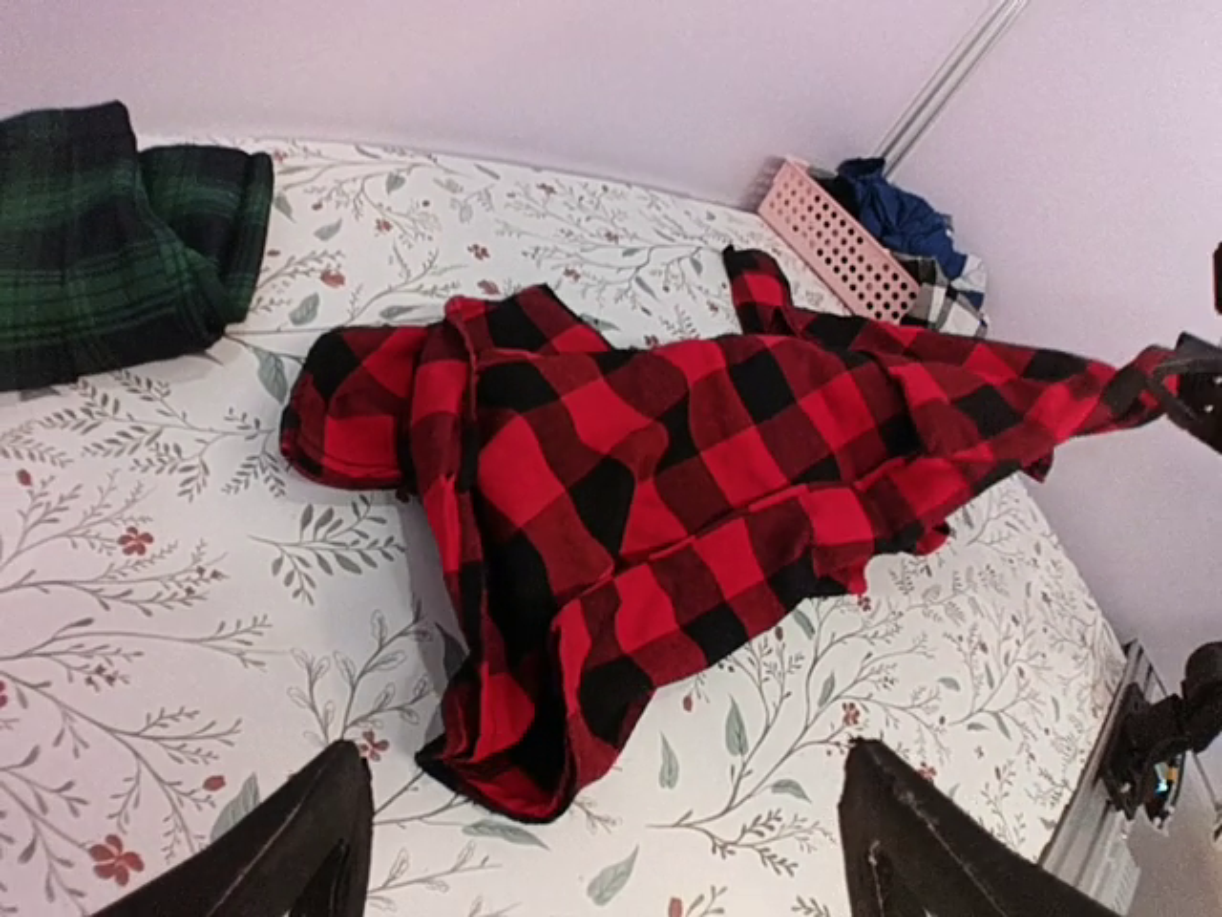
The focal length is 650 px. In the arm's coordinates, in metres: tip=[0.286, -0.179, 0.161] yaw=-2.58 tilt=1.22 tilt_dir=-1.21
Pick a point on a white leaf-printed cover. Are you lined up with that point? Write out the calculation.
White leaf-printed cover: at (214, 616)
Where the gripper would land if lowered straight down: (402, 850)
Gap right in the image ≈ -0.089 m
Gap up in the image ≈ 0.073 m
Image right, in the arm's axes = (cos(yaw), sin(yaw)) = (cos(-2.58), sin(-2.58)) = (-0.846, -0.533)
Image up, in the arm's axes = (-sin(yaw), cos(yaw)) = (0.533, -0.846)
Move = gap right · image right + gap up · image up = -0.089 · (-0.846, -0.533) + 0.073 · (0.533, -0.846) = (0.114, -0.014) m
Target = tip + move = (0.286, -0.179) + (0.114, -0.014) = (0.400, -0.193) m
Distance to move = √(0.114² + (-0.014)²) = 0.115 m
Lined up (within 0.02 m)? 0.115 ≥ 0.02, so no
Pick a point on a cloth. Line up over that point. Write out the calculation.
Cloth: at (634, 507)
Where the gripper would land if lowered straight down: (402, 850)
Gap right in the image ≈ 0.090 m
Gap up in the image ≈ 0.177 m
Image right, in the arm's axes = (cos(yaw), sin(yaw)) = (cos(-2.58), sin(-2.58)) = (-0.846, -0.533)
Image up, in the arm's axes = (-sin(yaw), cos(yaw)) = (0.533, -0.846)
Move = gap right · image right + gap up · image up = 0.090 · (-0.846, -0.533) + 0.177 · (0.533, -0.846) = (0.018, -0.198) m
Target = tip + move = (0.286, -0.179) + (0.018, -0.198) = (0.304, -0.377) m
Distance to move = √(0.018² + (-0.198)²) = 0.199 m
Already lined up (within 0.02 m)? 0.199 ≥ 0.02, so no
